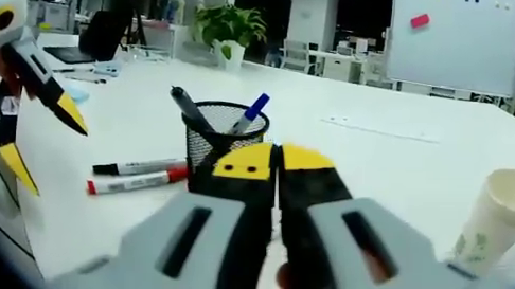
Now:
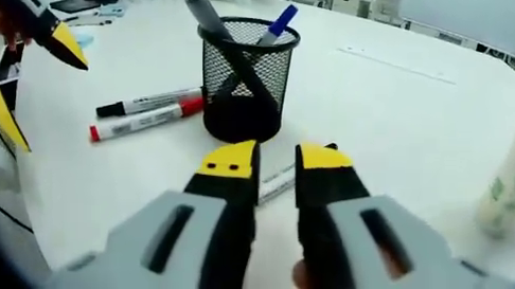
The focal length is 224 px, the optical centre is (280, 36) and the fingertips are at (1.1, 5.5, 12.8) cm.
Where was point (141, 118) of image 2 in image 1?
[133, 180]
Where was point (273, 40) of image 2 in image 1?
[247, 126]
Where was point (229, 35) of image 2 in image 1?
[208, 124]
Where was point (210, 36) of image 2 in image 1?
[191, 122]
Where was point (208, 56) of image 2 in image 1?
[190, 135]
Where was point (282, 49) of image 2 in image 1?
[253, 136]
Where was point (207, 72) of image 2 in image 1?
[190, 147]
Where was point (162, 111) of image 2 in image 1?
[152, 176]
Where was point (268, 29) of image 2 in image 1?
[244, 113]
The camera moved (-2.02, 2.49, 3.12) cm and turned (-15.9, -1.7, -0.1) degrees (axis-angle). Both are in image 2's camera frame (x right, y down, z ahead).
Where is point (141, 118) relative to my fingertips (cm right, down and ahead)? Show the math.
Same point in image 1: (133, 180)
Lens distortion: too large to triangulate
Estimated depth ≈ 16.8 cm
Right of the camera ≈ -12.8 cm
Down from the camera ≈ 7.6 cm
Offset = (right, down, depth) − fingertips = (-12.8, 7.6, 16.8) − (1.1, 5.5, 12.8) = (-13.9, 2.1, 4.0) cm
Between the fingers? no
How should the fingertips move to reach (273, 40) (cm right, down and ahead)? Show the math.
Same point in image 1: (247, 126)
Lens distortion: too large to triangulate
Estimated depth ≈ 21.0 cm
Right of the camera = (x − centre x) × depth / focal length = (273 − 280) × 21.0 / 224 = -0.7 cm
Down from the camera = (y − centre y) × depth / focal length = (40 − 36) × 21.0 / 224 = 0.4 cm
Offset = (right, down, depth) − fingertips = (-0.7, 0.4, 21.0) − (1.1, 5.5, 12.8) = (-1.8, -5.1, 8.2) cm
Between the fingers? no
